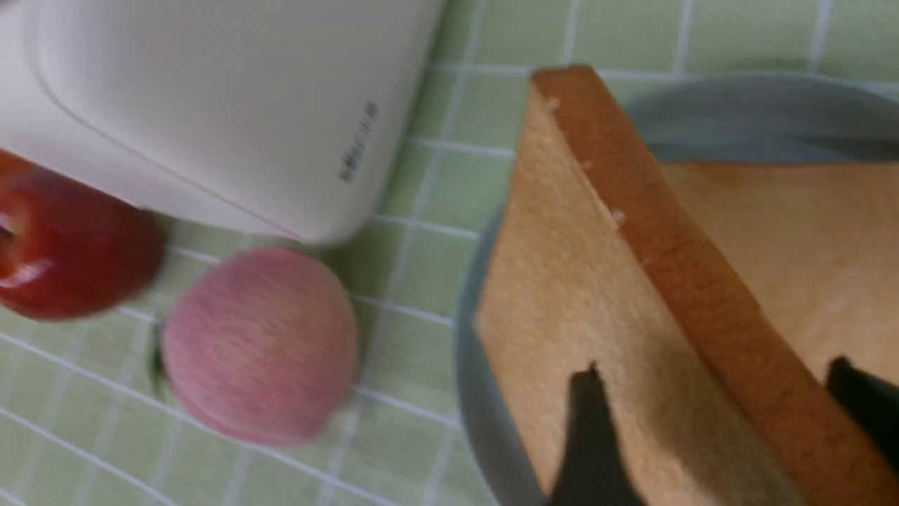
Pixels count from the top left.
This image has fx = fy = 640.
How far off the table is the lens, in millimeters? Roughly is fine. 245
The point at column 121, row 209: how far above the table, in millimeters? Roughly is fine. 41
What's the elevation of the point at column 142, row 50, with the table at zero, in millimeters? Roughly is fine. 141
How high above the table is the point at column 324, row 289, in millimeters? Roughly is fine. 42
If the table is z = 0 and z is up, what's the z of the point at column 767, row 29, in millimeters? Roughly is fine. 0
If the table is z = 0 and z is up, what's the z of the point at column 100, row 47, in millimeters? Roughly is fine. 151
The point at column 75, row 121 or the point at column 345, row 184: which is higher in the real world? point at column 75, row 121
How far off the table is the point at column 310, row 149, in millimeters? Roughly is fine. 71
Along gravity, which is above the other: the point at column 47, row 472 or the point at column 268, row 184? point at column 268, row 184
